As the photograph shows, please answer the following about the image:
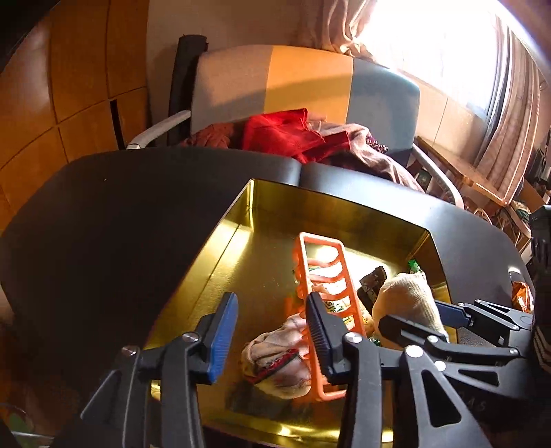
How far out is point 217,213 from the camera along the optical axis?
315mm

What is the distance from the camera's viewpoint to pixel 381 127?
77.8cm

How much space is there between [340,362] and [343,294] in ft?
0.330

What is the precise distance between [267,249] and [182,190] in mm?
207

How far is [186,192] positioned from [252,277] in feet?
0.706

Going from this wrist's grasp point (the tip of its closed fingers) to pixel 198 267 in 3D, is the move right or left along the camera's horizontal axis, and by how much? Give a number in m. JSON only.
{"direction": "left", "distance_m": 0.066}

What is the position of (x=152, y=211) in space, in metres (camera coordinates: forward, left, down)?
(0.309, 0.196, -0.048)

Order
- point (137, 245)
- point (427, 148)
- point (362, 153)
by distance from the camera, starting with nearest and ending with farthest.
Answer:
point (137, 245), point (362, 153), point (427, 148)

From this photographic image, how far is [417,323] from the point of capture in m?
0.108

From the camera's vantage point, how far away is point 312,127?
0.724 m

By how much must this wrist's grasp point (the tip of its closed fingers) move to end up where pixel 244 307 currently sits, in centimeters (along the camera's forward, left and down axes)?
(7.7, 2.7, 3.4)

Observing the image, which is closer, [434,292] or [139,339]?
[139,339]

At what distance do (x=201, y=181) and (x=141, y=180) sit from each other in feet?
0.470

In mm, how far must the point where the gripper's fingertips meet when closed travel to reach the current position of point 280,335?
38

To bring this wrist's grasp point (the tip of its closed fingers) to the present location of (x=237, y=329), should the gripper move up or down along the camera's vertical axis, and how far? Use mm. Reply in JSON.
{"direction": "down", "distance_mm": 52}

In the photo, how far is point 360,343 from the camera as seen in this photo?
0.231 feet

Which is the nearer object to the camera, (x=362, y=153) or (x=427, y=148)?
(x=362, y=153)

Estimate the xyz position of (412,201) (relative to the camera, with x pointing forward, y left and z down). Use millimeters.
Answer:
(401, -324, -88)

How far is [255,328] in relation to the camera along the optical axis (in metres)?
0.193

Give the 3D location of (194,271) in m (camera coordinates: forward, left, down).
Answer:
(0.179, 0.068, 0.028)

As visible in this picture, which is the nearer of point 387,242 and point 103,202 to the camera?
point 387,242

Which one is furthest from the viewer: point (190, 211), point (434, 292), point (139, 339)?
point (190, 211)

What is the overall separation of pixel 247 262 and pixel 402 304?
0.172 meters

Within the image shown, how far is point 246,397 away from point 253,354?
0.202 feet

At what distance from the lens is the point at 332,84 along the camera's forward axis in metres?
0.719

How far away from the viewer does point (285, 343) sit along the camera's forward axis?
5.39 inches

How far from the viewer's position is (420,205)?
15.60 inches
